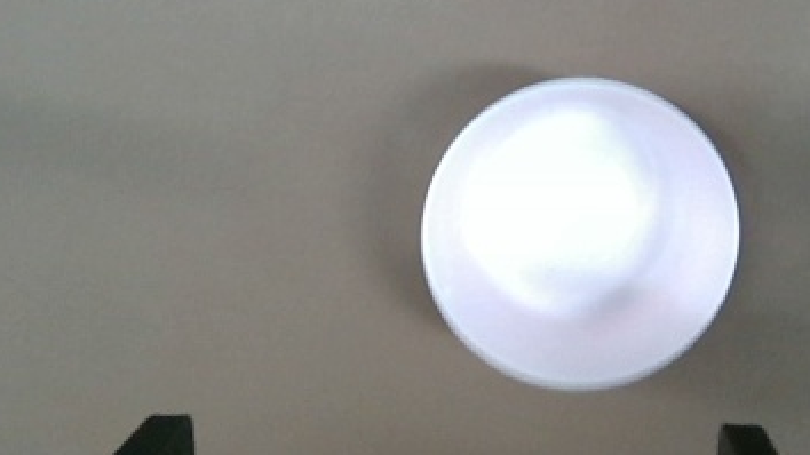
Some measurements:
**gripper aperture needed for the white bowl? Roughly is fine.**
It measures about 12 cm.

